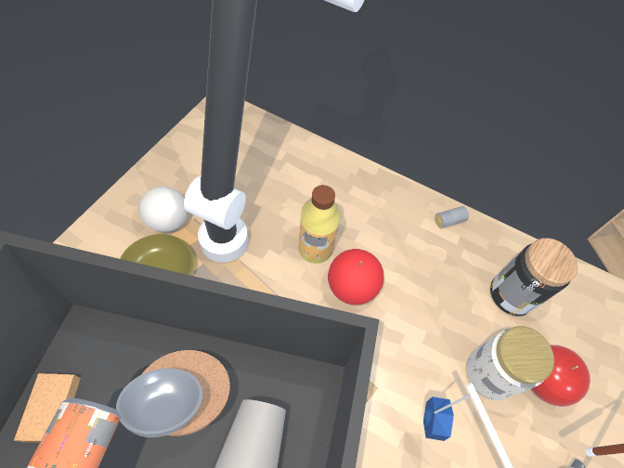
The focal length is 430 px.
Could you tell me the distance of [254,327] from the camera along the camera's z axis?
1.708 feet

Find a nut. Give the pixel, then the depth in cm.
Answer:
[438, 419], 44.3 cm

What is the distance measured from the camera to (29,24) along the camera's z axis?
225.3 cm

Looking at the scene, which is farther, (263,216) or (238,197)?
(263,216)

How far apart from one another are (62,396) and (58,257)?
0.594 ft

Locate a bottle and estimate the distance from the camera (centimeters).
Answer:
(318,225), 57.3 centimeters

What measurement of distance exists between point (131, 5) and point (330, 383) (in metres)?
2.509

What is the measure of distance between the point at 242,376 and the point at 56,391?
21.2cm

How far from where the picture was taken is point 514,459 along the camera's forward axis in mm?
537

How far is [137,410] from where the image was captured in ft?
1.554

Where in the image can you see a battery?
[451, 216]

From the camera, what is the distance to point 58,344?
0.581m

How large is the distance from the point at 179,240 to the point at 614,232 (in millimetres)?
1944

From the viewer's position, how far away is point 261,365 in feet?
1.902

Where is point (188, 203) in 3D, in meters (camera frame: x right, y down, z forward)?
(-0.155, -0.038, 0.560)

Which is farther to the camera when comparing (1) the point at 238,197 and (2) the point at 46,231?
(2) the point at 46,231

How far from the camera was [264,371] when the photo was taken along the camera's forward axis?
57.6cm

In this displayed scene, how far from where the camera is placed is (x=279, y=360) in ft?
1.916

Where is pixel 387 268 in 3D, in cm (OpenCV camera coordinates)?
(11.9, 5.4, 66.6)

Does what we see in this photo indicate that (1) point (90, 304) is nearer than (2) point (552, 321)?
Yes

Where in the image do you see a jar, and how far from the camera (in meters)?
[510,363], 0.488 meters
